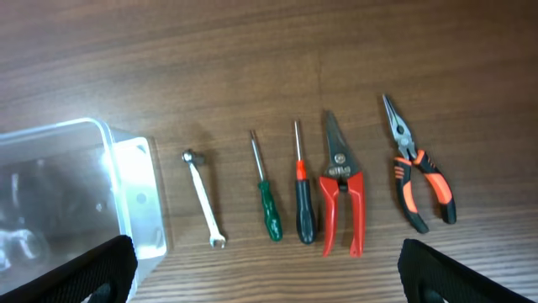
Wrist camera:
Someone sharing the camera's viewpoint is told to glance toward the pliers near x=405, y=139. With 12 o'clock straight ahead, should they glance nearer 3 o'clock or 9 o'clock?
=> 3 o'clock
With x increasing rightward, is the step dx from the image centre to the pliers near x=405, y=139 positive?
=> Yes
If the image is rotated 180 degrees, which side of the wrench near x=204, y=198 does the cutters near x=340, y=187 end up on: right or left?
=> Left
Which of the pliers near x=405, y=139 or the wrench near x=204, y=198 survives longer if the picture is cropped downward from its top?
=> The wrench
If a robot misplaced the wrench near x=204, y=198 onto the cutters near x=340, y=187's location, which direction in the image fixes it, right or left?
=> Left
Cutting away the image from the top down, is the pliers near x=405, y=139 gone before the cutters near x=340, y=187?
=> Yes
